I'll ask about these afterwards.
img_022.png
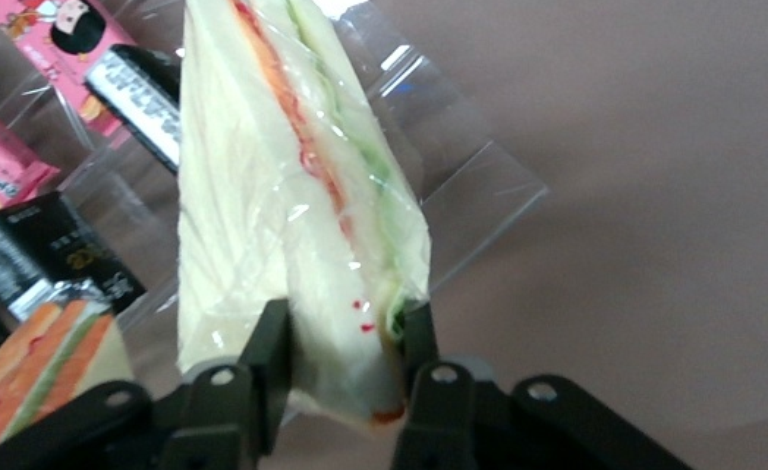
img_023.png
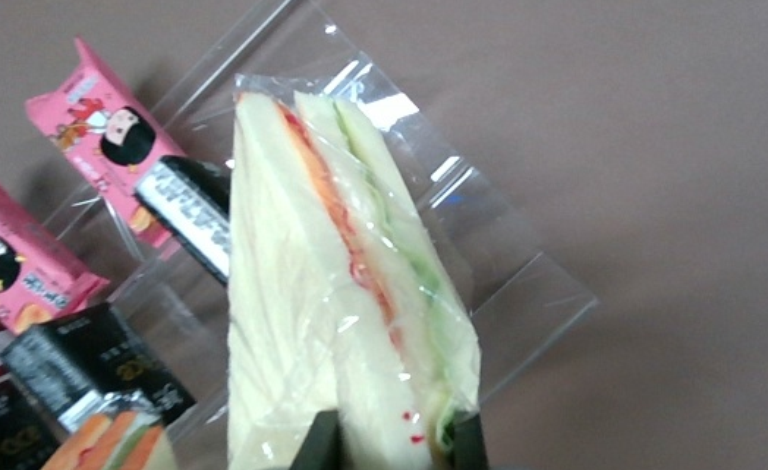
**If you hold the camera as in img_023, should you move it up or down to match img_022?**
down

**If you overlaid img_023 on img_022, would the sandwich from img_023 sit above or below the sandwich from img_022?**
below

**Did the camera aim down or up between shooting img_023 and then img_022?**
down

